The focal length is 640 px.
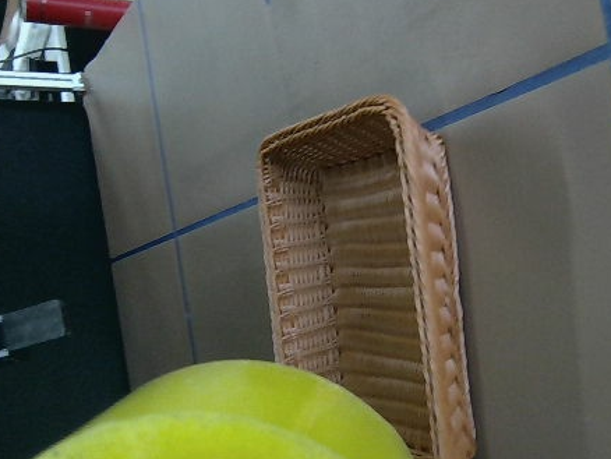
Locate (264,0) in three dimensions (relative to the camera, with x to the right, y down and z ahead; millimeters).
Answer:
(-46, -260, 755)

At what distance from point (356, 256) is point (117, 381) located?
921mm

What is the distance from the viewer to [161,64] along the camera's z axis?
1.045m

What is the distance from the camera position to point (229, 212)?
0.889m

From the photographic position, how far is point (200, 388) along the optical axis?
130mm

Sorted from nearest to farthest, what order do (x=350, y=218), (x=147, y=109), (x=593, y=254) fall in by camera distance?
(x=593, y=254) < (x=350, y=218) < (x=147, y=109)

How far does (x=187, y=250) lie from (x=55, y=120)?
1.865ft

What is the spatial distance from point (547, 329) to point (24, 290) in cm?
114.9

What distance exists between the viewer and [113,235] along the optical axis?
137.2cm

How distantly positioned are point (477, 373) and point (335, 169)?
0.249 meters

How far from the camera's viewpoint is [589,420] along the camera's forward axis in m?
0.422

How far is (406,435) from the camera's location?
577 mm

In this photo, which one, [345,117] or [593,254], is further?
[345,117]

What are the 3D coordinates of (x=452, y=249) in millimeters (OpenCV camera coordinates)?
(119, 16, 513)

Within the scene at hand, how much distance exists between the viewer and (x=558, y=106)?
0.428 metres

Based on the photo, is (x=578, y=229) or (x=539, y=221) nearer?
(x=578, y=229)

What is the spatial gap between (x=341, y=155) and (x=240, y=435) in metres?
0.507

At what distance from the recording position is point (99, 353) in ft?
4.512

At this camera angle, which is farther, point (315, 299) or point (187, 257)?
point (187, 257)

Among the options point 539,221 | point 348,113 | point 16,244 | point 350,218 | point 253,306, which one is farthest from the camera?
point 16,244

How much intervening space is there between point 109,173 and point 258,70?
2.196 ft

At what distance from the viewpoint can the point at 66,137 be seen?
4.641ft

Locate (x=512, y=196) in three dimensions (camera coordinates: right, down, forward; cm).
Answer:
(15.3, -2.5, 46.6)
